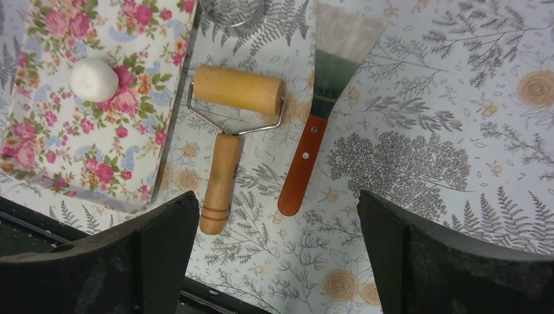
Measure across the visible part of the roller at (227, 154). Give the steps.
True size: about 18.3 cm
Edges: (214, 234), (241, 71)
Size in the image = sqrt((241 - 214)^2 + (234 - 71)^2) = 165 px
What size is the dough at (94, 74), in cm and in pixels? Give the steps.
True size: about 4.9 cm
Edges: (90, 100), (97, 58)
Size in the image = sqrt((97 - 90)^2 + (100 - 58)^2) = 43 px
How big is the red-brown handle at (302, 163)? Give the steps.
True size: about 11.6 cm
Edges: (285, 215), (318, 117)
Size in the image = sqrt((318 - 285)^2 + (215 - 117)^2) = 103 px
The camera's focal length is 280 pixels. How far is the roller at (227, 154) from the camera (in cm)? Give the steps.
Distance from the camera = focal length * true size / size in the image = 280 * 18.3 / 165 = 31.1 cm
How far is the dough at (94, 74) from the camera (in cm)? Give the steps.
Distance from the camera = focal length * true size / size in the image = 280 * 4.9 / 43 = 31.9 cm
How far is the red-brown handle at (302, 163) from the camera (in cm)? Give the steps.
Distance from the camera = focal length * true size / size in the image = 280 * 11.6 / 103 = 31.5 cm
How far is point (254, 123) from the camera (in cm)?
33.6
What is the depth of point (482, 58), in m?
0.303
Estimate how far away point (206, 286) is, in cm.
35.4
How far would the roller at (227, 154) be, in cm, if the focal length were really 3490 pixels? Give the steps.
Distance from the camera = focal length * true size / size in the image = 3490 * 18.3 / 165 = 387.1 cm
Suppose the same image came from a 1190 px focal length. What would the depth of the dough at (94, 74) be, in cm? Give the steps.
Distance from the camera = focal length * true size / size in the image = 1190 * 4.9 / 43 = 135.6 cm
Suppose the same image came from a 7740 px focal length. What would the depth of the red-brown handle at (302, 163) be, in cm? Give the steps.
Distance from the camera = focal length * true size / size in the image = 7740 * 11.6 / 103 = 871.7 cm
